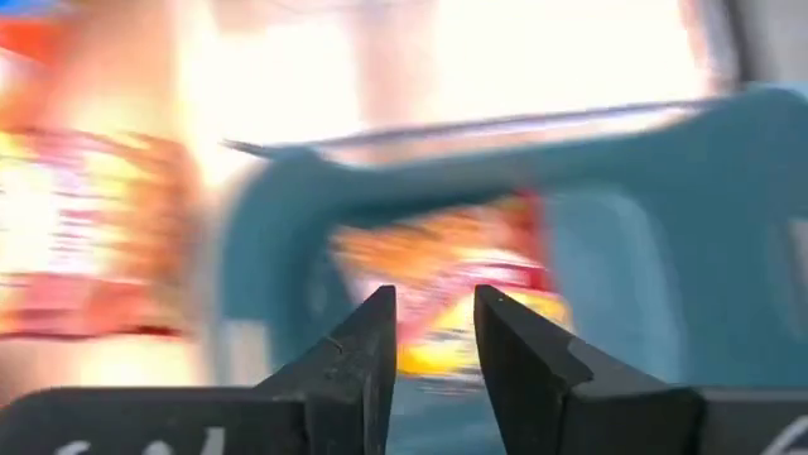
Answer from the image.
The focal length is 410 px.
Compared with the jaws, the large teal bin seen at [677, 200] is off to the right.
